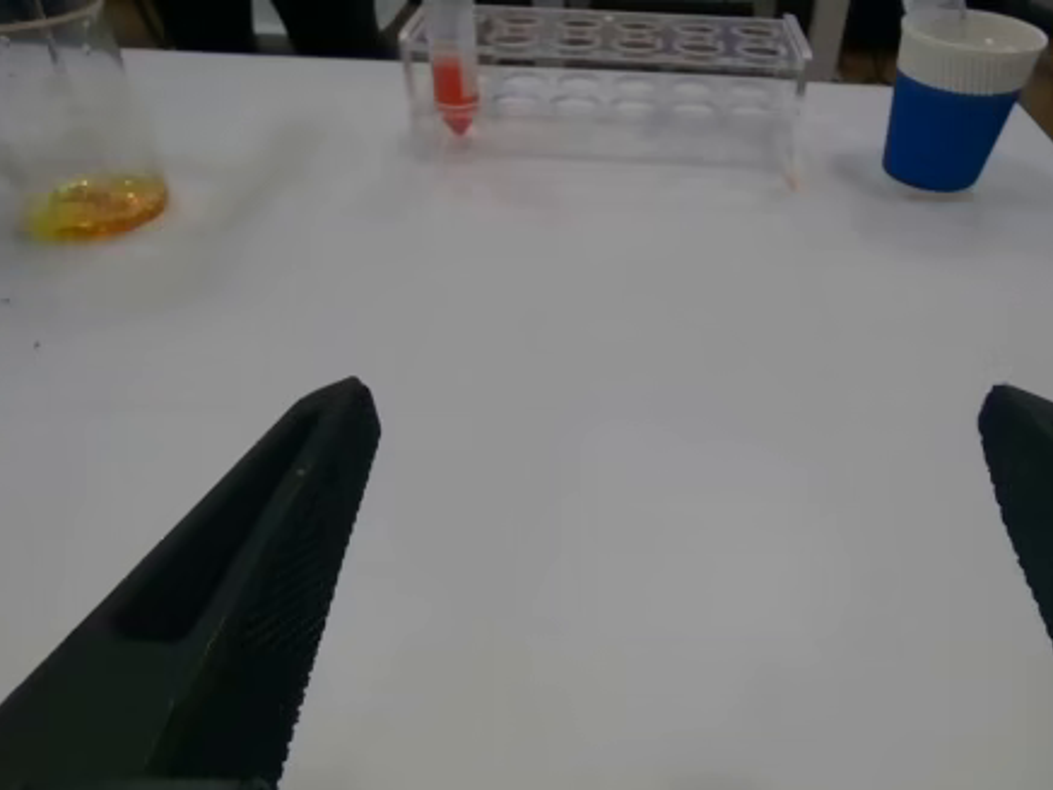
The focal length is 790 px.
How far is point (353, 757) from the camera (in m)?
0.224
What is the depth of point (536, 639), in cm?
25.4
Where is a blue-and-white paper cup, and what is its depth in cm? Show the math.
Position in the image: (972, 51)
Edges: (895, 92), (1009, 108)
Size in the image = sqrt((1009 - 895)^2 + (108 - 92)^2) = 115 px
Real size: about 6.3 cm
Distance = focal length * real size / size in the image = 790 * 6.3 / 115 = 43.3 cm
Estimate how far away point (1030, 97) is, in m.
2.590
